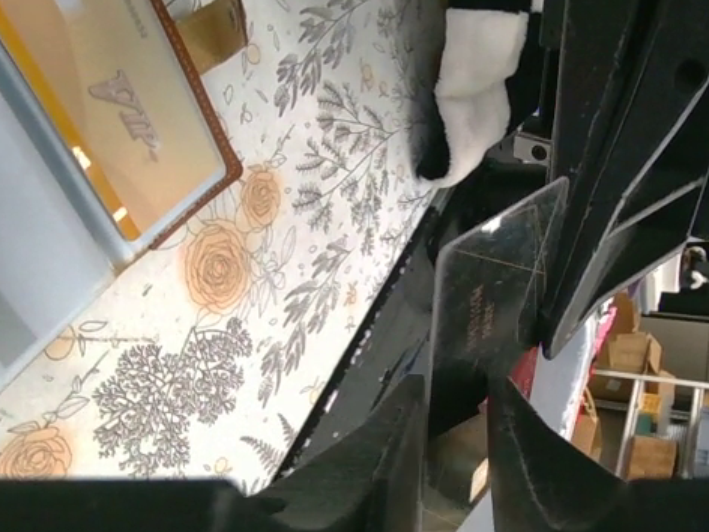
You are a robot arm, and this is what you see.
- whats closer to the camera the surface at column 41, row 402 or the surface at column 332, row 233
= surface at column 41, row 402
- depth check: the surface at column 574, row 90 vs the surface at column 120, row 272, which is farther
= surface at column 120, row 272
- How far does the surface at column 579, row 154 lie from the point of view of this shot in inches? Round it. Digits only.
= 6
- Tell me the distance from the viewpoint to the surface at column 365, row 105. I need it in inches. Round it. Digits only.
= 15
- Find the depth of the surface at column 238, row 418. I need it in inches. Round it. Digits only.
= 12
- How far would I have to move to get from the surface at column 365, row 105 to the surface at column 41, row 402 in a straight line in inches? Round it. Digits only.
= 9
